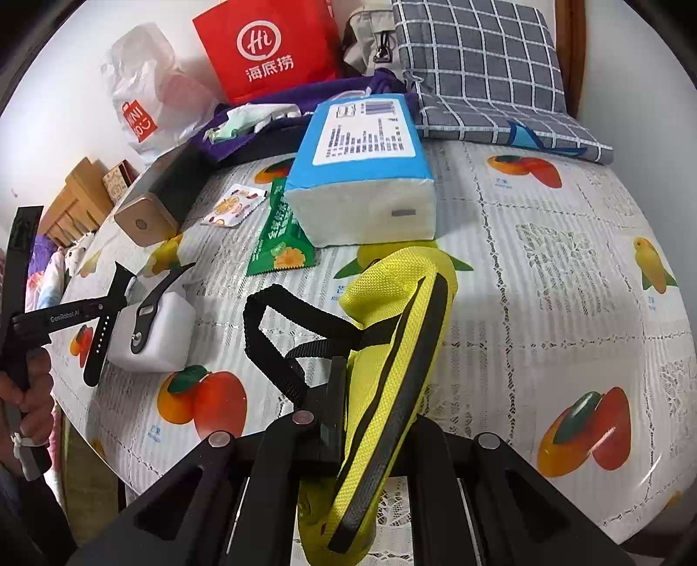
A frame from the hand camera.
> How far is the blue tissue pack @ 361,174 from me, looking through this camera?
14.0 centimetres
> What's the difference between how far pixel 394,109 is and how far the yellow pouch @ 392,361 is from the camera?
11.1 centimetres
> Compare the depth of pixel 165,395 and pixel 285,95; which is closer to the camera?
pixel 165,395
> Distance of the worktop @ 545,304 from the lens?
13.8 centimetres
